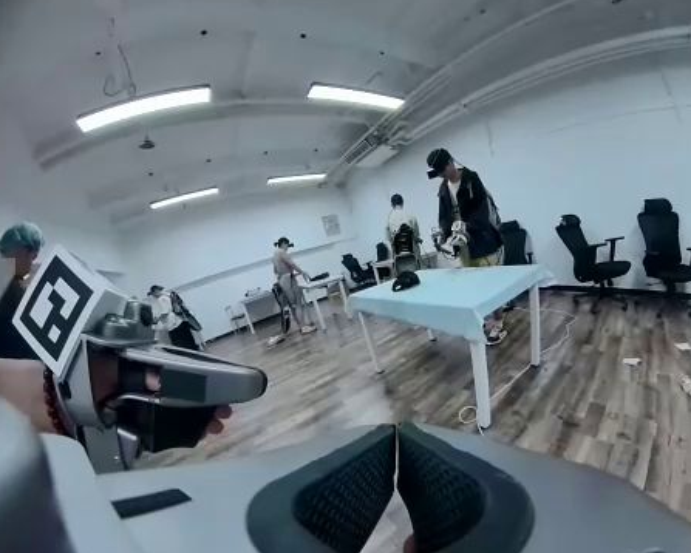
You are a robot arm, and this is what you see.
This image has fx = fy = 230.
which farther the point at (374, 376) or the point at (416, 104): point at (416, 104)
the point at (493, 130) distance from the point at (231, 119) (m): 3.6
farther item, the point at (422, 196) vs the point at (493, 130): point at (422, 196)
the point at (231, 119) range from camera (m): 2.9
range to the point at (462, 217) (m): 1.7
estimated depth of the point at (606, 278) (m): 1.5
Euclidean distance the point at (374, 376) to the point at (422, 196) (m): 3.6
